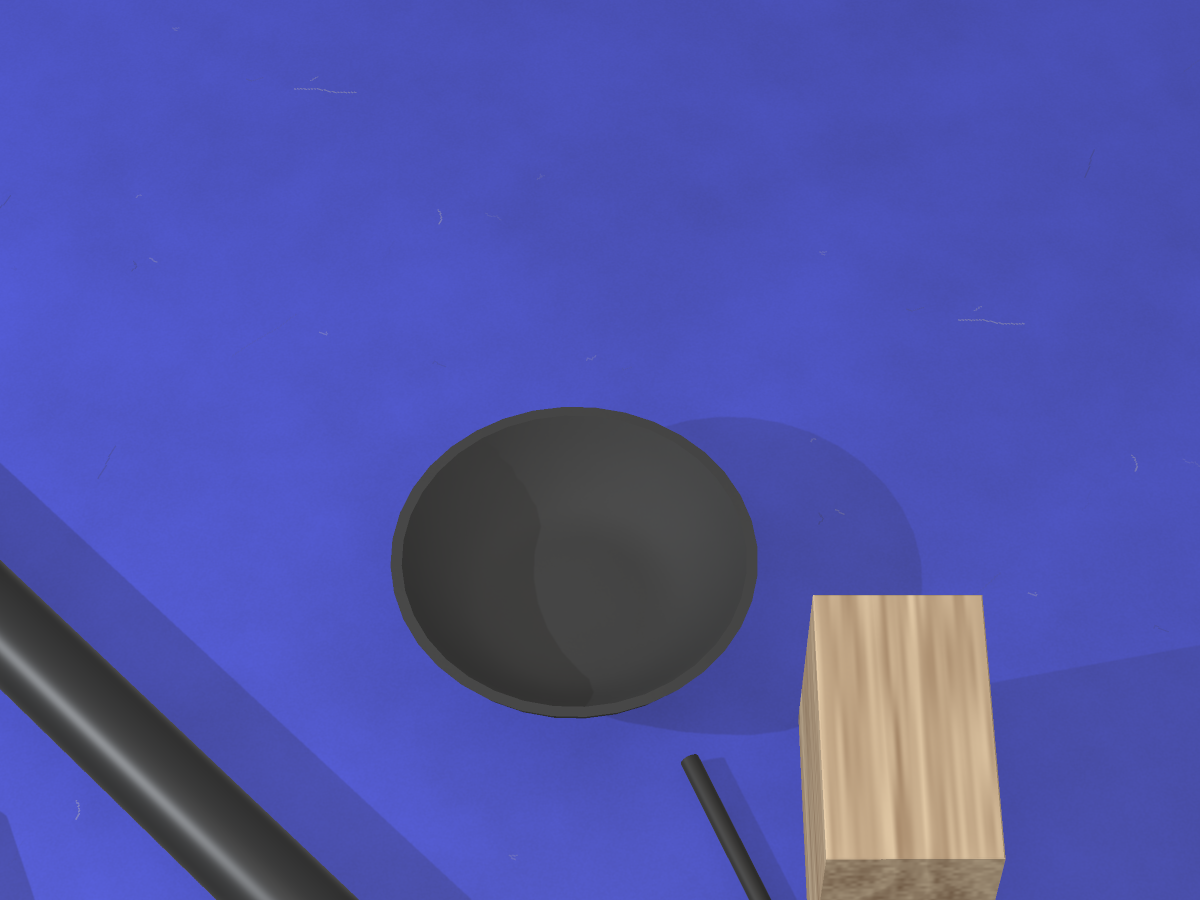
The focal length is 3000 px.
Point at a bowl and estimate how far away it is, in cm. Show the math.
Pixel: (574, 562)
Edge pixels: (391, 562), (757, 562)
Size in the image = 757 - 391 = 366 px
Actual size ≈ 9.8 cm
Distance from the camera = focal length * actual size / size in the image = 3000 * 9.8 / 366 = 80.3 cm
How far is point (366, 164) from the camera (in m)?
0.91
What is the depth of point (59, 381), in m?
0.86
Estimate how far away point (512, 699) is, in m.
0.78
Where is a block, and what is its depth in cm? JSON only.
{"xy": [899, 750], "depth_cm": 72.5}
